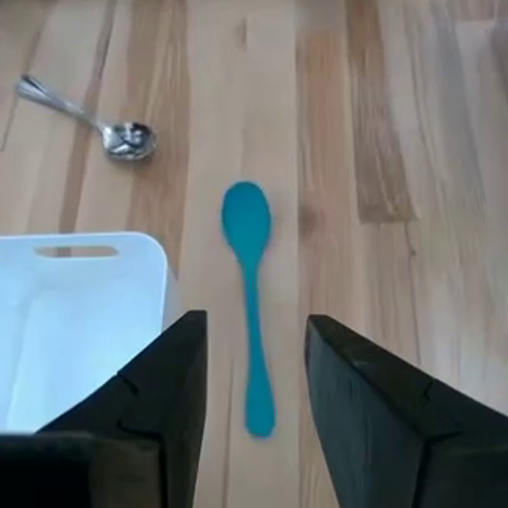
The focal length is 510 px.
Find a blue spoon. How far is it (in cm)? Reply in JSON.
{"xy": [249, 302], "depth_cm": 35.9}
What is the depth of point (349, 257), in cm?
36.0
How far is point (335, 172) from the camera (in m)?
0.390
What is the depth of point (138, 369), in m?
0.076
